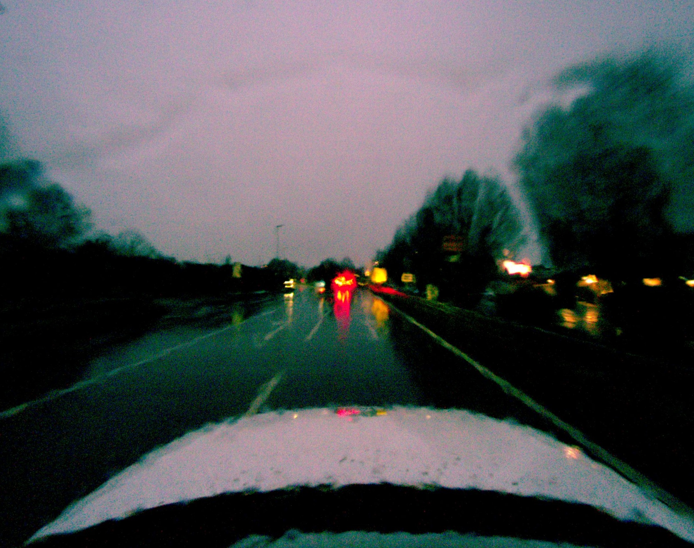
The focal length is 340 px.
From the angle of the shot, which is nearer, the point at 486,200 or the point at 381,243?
the point at 486,200

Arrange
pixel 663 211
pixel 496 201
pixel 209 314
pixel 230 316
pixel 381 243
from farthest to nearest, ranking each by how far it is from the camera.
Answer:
pixel 381 243
pixel 230 316
pixel 209 314
pixel 496 201
pixel 663 211

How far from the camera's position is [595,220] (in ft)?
26.6

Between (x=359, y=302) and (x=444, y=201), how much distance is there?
35.9m

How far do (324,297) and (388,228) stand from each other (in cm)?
1697

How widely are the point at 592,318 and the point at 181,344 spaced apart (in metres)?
10.2

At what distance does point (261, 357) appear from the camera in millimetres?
6794

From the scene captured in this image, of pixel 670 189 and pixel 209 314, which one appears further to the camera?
pixel 209 314

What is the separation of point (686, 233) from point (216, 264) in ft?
113

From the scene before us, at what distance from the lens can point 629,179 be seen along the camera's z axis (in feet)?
25.6

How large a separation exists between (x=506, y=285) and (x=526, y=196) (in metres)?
19.4

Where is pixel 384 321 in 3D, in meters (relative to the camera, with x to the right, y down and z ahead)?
(5.18, 6.45, 46.25)

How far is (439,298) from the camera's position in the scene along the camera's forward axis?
500 inches

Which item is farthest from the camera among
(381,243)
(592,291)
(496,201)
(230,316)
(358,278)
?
(358,278)

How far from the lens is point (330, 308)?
33.5 m

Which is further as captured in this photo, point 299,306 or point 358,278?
point 358,278

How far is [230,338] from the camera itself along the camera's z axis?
1395 inches

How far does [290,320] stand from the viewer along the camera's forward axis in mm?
12444

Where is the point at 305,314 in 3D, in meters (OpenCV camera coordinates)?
(-3.99, 3.87, 33.22)

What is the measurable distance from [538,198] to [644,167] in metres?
1.98

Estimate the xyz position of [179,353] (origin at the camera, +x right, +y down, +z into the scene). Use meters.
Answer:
(-3.58, 1.69, 7.33)

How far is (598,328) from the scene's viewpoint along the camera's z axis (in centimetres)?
845

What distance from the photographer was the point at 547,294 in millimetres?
20319
